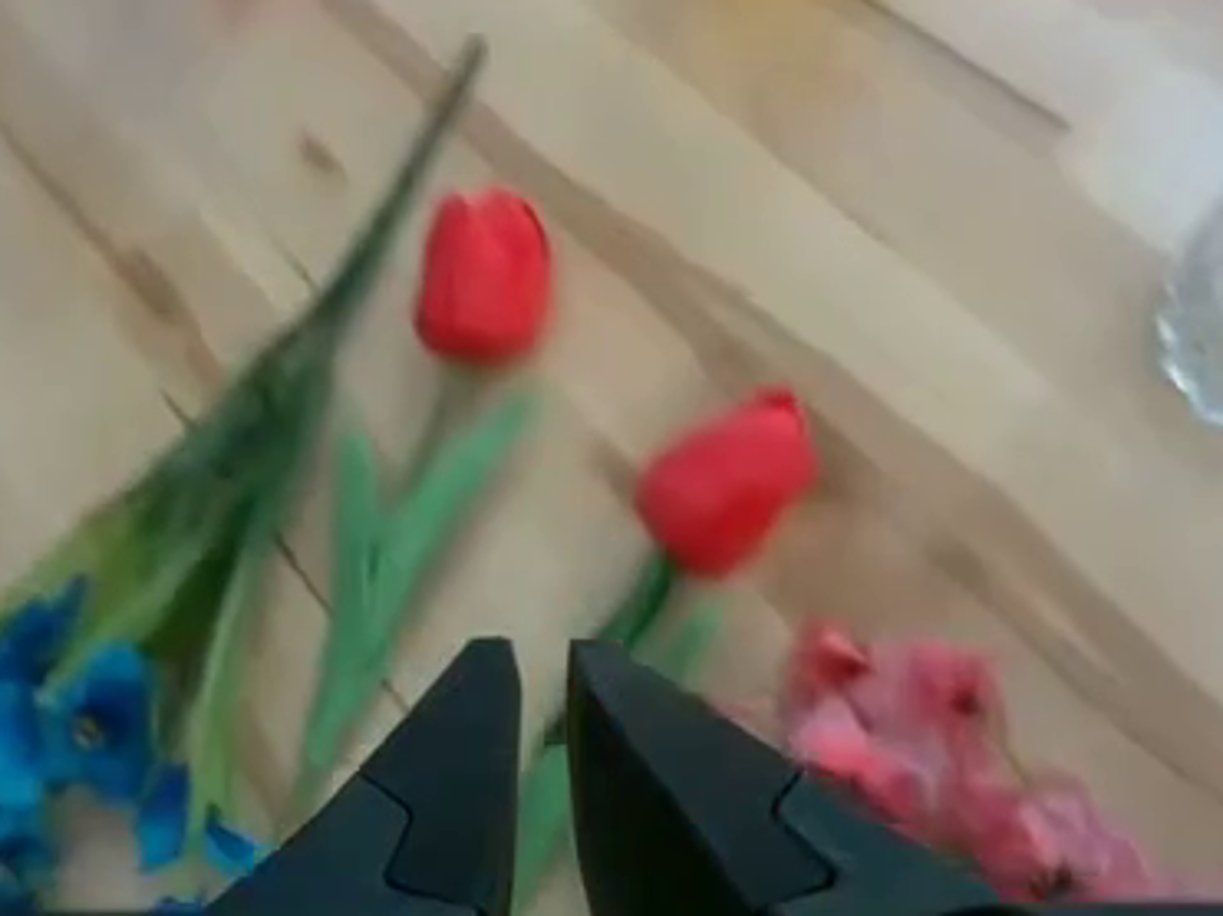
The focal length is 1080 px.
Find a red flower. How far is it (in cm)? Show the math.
Position in the image: (733, 472)
Endpoints: (662, 546), (800, 409)
Apparent size = sqrt((800 - 662)**2 + (546 - 409)**2) = 194 px
Physical size ~ 4.3 cm
Depth = focal length * physical size / apparent size = 1080 * 4.3 / 194 = 23.9 cm
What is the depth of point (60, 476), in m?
0.323
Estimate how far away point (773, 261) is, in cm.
28.7
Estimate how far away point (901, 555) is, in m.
0.257
